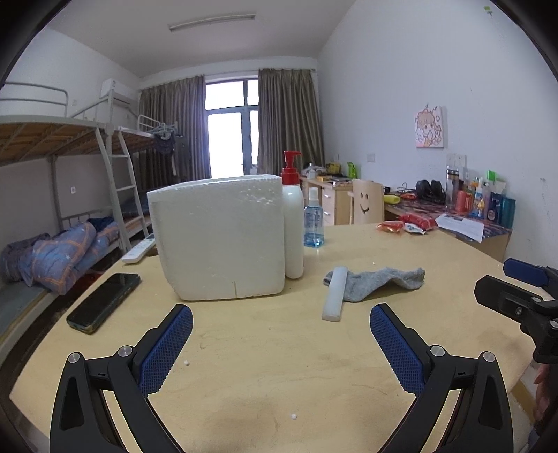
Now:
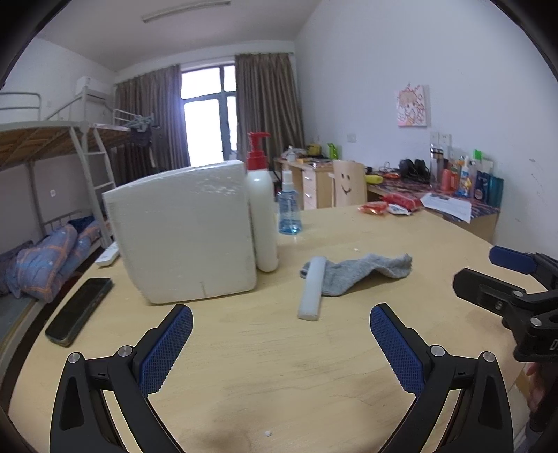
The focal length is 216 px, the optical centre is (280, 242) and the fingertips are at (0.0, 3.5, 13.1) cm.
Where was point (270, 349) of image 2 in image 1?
[297, 343]
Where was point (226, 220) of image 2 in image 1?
[263, 227]
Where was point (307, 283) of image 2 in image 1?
[330, 289]
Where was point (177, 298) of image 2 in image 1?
[209, 296]
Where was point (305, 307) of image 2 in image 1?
[328, 309]
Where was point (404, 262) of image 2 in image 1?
[418, 274]
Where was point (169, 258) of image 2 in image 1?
[206, 258]
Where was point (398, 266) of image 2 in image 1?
[412, 278]
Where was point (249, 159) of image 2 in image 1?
[283, 175]
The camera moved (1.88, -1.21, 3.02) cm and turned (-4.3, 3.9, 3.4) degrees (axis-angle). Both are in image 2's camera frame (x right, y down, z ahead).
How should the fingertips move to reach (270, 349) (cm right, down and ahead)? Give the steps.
In image 1: (297, 343)
Lens distortion: small
Without the rotation = (297, 343) rotated by (4.3, -3.9, -3.4) degrees = (287, 323)
Shift in y = 323 − 349 = -26 px
Pixels from centre = 323 − 242 = 81 px
Depth = (focal length × move down − pixels from centre × move ahead) / shift = (216 × (-1.21) − 81 × 3.02) / (-26) = (-261.36 − 244.62) / (-26) = -505.98 / (-26) = 19.5 cm
Right of the camera ≈ -1.0 cm
Down from the camera ≈ 10.6 cm
Offset = (right, down, depth) − fingertips = (-1.0, 10.6, 19.5) − (0.0, 3.5, 13.1) = (-1.0, 7.1, 6.4) cm
Between the fingers? no
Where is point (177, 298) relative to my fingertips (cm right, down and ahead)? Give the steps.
In image 1: (209, 296)
Lens distortion: too large to triangulate
Depth by eye ≈ 25.4 cm
Right of the camera ≈ -13.6 cm
Down from the camera ≈ 7.3 cm
Offset = (right, down, depth) − fingertips = (-13.6, 7.3, 25.4) − (0.0, 3.5, 13.1) = (-13.6, 3.8, 12.3) cm
Between the fingers? no
